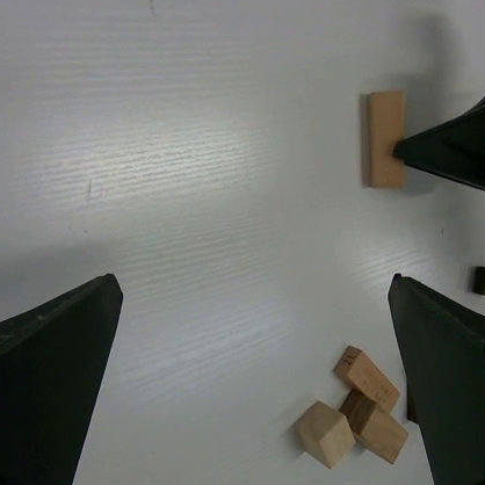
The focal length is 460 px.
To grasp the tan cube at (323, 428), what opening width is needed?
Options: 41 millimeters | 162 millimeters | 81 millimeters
41 millimeters
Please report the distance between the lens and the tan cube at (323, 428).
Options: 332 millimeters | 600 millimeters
332 millimeters
